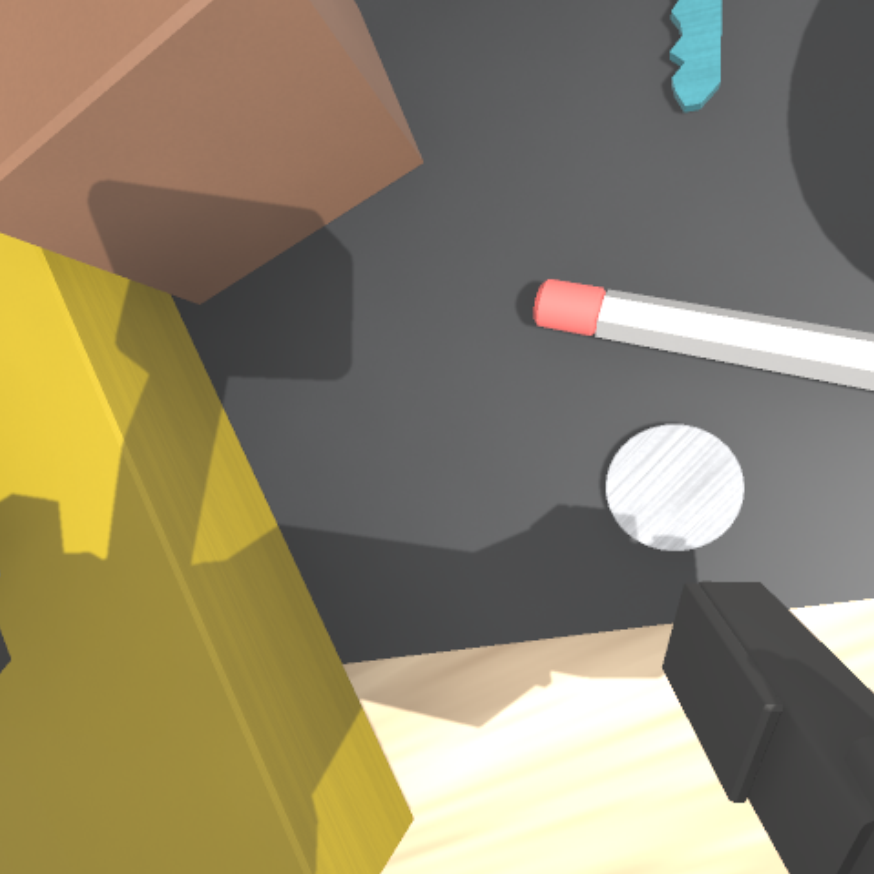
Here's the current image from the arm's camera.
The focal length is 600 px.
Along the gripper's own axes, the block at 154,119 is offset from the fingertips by 0.03 metres to the left, 0.06 metres up and 0.04 metres forward.
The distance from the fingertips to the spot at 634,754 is 0.07 metres.
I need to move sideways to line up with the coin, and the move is 0.06 metres to the right.
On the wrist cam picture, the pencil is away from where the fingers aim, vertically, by 0.03 metres up.
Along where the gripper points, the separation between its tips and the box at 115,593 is 0.02 metres.
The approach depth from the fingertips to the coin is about 0.03 metres.
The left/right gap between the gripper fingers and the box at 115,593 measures 0.04 metres to the left.
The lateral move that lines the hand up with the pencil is 0.07 metres to the right.
